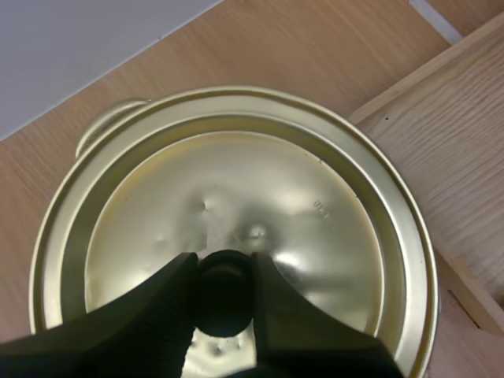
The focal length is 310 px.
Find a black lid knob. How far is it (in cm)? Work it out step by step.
Location: (224, 289)
Opposite edges: (220, 251), (220, 337)
Size in the image = 337 − 251 = 86 px
True size ≈ 3.0 cm
Depth = focal length × true size ÷ size in the image = 310 × 3.0 ÷ 86 = 10.8 cm
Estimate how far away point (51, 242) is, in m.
0.135
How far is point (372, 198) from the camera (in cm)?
13.7
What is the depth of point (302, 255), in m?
0.138
